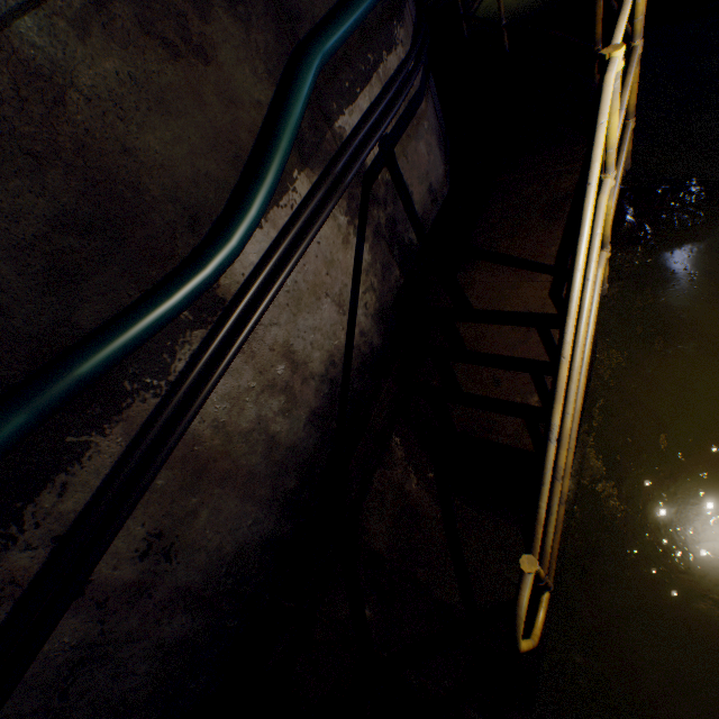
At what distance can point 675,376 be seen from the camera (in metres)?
2.65

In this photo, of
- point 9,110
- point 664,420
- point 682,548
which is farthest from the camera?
point 664,420

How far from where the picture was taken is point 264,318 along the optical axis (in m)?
1.97

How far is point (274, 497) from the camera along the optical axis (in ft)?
7.32

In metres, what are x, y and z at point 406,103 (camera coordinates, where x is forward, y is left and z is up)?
(2.73, -0.35, 1.94)

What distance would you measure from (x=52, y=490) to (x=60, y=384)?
45cm

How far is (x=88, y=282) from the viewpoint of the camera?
129 centimetres

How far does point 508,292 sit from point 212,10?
2.17 m

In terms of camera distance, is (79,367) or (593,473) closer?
(79,367)

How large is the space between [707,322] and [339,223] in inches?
113

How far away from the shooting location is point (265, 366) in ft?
6.64

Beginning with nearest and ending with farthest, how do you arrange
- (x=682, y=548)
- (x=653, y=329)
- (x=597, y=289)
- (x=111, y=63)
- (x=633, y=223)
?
1. (x=111, y=63)
2. (x=597, y=289)
3. (x=682, y=548)
4. (x=653, y=329)
5. (x=633, y=223)

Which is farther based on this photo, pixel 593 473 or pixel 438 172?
pixel 438 172

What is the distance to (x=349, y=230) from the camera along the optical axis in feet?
7.98

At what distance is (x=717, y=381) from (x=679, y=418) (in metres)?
0.38

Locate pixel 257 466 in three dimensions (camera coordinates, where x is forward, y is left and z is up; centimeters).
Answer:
(209, 59, -62)

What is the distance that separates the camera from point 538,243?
2631 millimetres

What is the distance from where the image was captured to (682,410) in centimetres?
252

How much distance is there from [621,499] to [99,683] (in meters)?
3.03

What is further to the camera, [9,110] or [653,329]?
[653,329]

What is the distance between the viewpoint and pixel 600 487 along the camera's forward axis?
2.49m

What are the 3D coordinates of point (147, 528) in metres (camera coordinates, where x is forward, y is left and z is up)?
(1.62, 0.96, -0.76)

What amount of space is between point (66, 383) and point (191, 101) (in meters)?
1.20
